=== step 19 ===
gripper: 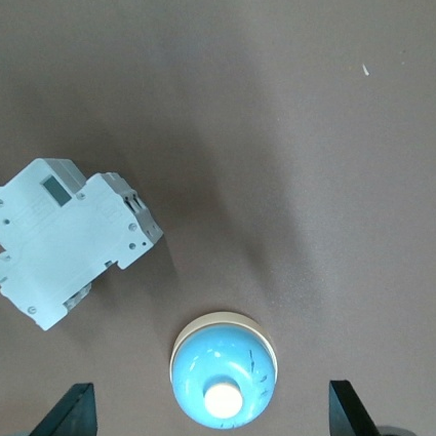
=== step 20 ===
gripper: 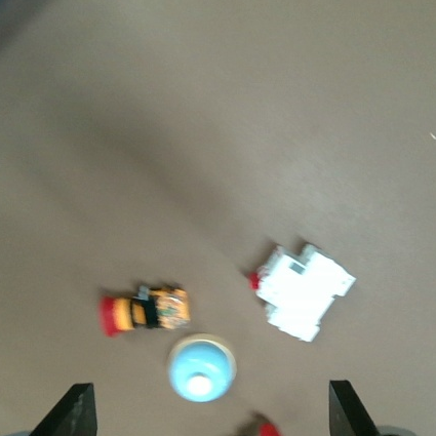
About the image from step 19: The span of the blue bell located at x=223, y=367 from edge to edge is 60 mm.
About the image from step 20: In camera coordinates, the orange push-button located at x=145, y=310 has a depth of 359 mm.
